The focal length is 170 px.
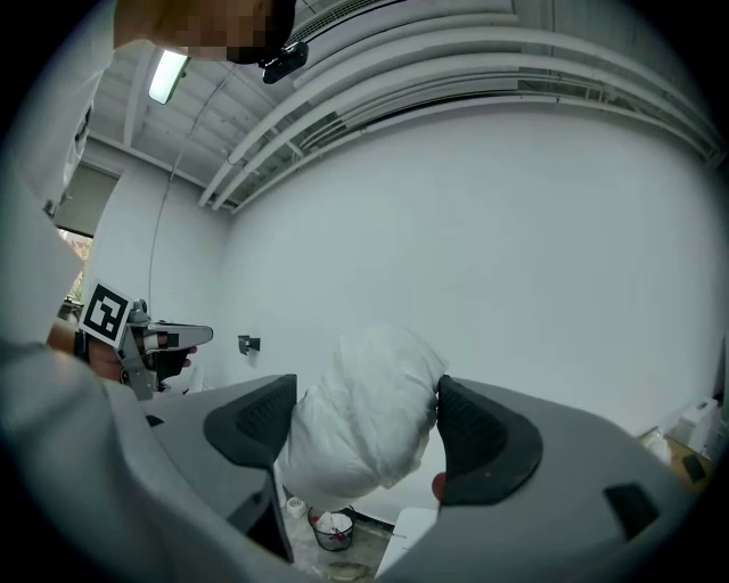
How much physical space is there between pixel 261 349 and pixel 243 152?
151.4 cm

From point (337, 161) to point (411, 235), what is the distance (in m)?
0.854

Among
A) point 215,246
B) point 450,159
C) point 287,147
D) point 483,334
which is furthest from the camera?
point 215,246

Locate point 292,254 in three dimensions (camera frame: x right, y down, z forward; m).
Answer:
(-0.482, -0.228, 1.052)

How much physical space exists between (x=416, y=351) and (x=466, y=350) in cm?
59.8

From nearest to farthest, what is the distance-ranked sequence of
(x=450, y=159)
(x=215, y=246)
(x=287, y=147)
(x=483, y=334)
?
(x=483, y=334) → (x=450, y=159) → (x=287, y=147) → (x=215, y=246)

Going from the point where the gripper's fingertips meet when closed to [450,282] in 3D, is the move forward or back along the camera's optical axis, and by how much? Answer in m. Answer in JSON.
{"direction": "forward", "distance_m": 0.505}

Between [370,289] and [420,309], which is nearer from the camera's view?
[420,309]

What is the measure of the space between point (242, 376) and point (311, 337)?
91.4 centimetres

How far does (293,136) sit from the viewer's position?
2.988 feet

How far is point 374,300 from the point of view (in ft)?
2.438

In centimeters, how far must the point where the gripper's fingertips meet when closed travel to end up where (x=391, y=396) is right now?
4.0

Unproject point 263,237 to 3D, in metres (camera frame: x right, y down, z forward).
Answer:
(-0.861, -0.437, 1.283)

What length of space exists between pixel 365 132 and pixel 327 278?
0.995m

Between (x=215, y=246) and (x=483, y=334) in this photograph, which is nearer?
(x=483, y=334)

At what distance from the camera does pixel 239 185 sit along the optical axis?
1.641 m

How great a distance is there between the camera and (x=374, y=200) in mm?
837

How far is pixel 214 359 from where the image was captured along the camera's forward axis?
1.391 metres

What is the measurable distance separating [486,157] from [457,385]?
1011mm

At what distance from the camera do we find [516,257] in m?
0.509

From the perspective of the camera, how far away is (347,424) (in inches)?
2.57

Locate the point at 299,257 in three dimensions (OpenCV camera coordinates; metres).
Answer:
(-0.418, -0.196, 1.014)

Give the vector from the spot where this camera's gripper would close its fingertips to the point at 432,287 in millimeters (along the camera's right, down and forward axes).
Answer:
(261, -61, 534)

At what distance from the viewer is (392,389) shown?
0.239ft

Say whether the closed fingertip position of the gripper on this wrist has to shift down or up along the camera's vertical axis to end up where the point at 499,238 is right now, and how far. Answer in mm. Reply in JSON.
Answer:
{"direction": "up", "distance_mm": 247}

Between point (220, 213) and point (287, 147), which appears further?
point (220, 213)

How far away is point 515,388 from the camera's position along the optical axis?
0.443 m
